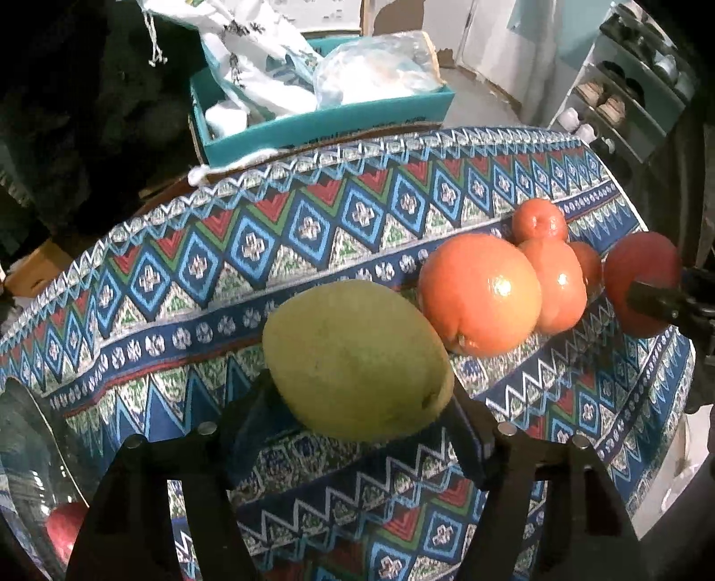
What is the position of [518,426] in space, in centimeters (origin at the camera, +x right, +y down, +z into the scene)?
(10.5, 8.0, 14.1)

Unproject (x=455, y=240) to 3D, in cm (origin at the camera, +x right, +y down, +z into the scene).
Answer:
(4.8, -2.9, 12.2)

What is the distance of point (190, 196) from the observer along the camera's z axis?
0.153 metres

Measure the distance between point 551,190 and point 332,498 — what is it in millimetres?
327

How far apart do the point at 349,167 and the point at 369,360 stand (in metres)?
0.143

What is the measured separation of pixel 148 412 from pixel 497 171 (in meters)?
0.312

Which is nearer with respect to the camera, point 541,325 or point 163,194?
point 541,325

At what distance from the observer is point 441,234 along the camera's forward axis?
7.15 inches

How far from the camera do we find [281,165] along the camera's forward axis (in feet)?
0.549

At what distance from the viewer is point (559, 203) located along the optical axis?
217 millimetres

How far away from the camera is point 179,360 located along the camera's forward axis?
0.120 m

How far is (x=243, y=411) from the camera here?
0.077m

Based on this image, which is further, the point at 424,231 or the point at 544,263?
the point at 424,231

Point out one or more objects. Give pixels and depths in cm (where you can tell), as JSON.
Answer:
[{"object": "patterned tablecloth", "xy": [250, 250], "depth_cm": 15.2}, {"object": "red apple", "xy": [65, 530]}, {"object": "yellow-green pear", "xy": [355, 360], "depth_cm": 8.3}, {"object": "glass plate", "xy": [27, 452]}, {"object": "shoe rack", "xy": [635, 98]}]

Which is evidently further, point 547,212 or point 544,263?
point 547,212

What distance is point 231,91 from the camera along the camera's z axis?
248 millimetres

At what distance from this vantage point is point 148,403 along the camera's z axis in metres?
0.105

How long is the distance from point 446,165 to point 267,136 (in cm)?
18.5
